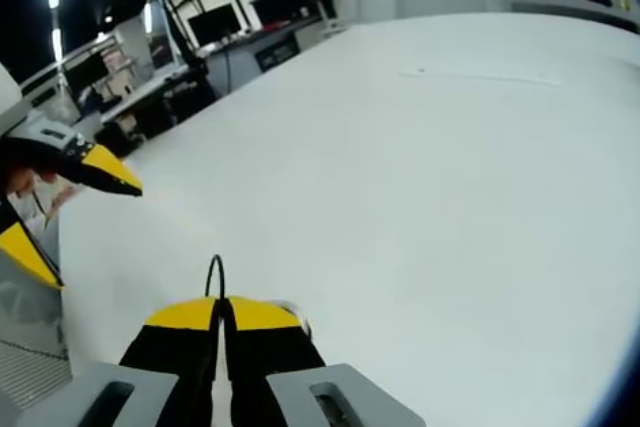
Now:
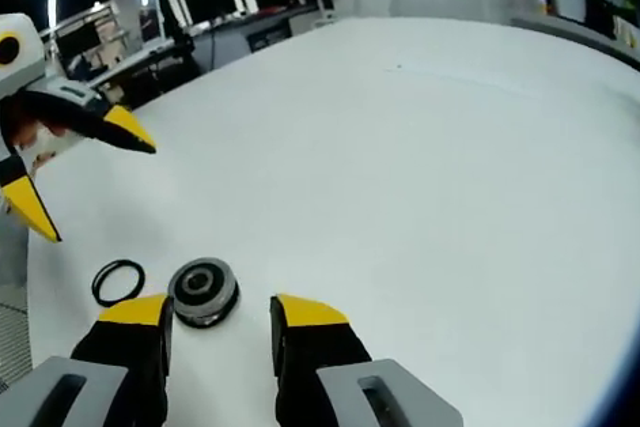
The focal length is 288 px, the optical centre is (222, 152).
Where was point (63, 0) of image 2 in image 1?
[67, 33]
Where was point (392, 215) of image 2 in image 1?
[441, 227]
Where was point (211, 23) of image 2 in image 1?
[217, 45]
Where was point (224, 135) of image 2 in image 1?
[255, 160]
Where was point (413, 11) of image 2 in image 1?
[418, 10]
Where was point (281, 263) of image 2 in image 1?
[339, 291]
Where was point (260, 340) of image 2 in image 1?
hidden
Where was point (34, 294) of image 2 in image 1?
[72, 342]
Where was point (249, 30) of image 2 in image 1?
[256, 48]
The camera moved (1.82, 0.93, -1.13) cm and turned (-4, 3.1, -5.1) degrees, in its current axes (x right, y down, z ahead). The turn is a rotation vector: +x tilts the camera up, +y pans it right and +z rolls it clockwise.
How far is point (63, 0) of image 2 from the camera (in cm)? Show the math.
Match in image 1: (67, 33)
Lens distortion: too large to triangulate
Depth by eye ≈ 373.3 cm
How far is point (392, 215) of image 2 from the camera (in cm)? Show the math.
Match in image 1: (441, 227)
Lens distortion: too large to triangulate
Depth by eye ≈ 17.4 cm
